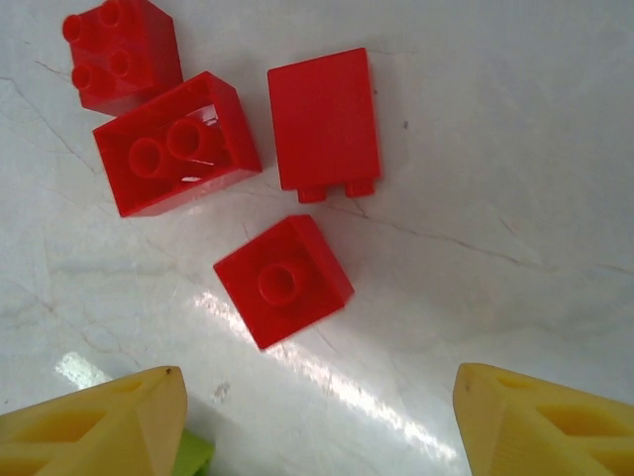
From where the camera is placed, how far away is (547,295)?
4.70 inches

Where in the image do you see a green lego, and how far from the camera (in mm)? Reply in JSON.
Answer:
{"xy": [196, 457], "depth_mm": 150}

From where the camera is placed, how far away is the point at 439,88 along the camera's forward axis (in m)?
0.122

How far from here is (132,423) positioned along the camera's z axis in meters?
0.069

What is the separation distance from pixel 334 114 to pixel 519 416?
90mm

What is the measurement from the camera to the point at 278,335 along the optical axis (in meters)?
0.120

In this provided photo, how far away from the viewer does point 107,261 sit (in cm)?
16.4

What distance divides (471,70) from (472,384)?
0.092 metres

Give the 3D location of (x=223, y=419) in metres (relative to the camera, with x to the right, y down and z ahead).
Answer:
(-0.036, 0.072, 0.156)

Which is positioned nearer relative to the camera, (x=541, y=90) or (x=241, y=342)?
(x=541, y=90)

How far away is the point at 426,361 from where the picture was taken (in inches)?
5.17

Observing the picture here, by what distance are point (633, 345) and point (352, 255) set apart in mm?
88

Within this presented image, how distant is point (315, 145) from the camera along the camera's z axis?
0.120 m

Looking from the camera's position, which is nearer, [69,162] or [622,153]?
[622,153]

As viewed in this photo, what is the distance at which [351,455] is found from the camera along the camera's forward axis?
142 mm

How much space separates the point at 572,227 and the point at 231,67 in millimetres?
125

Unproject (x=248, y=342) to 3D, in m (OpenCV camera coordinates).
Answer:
(-0.025, 0.040, 0.149)
